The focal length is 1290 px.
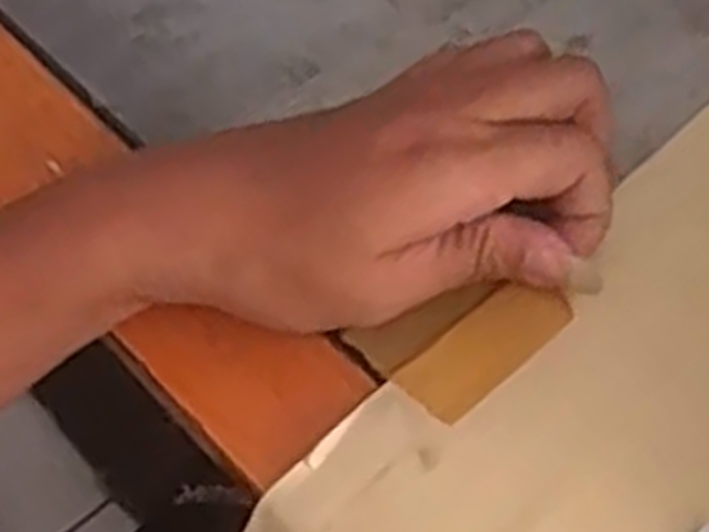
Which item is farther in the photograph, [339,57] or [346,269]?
[339,57]

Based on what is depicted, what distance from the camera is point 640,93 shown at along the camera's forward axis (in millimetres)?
455

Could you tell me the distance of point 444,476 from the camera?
380 mm

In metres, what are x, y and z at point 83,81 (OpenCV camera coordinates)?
(-0.100, -0.068, 0.480)

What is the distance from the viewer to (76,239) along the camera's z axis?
1.277ft

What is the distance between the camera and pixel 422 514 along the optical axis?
373 millimetres

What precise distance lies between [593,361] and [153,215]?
13.9 cm

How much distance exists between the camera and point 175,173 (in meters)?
0.392

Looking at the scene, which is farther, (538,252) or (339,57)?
(339,57)

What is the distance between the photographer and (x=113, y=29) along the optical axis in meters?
0.492

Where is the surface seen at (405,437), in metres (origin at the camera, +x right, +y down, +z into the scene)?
(0.015, 0.051, 0.387)

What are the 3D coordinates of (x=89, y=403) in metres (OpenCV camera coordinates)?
(-0.256, 0.133, 1.266)

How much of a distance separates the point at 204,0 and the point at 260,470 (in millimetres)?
199

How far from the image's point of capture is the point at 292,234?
0.374 meters

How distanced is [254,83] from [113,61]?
5.6 cm

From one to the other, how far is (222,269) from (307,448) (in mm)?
59

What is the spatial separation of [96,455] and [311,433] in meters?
0.924

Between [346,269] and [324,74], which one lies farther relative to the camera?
[324,74]

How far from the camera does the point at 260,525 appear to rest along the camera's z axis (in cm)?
38.7

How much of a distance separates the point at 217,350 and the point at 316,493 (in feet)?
0.194

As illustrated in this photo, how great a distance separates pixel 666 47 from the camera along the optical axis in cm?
47.1
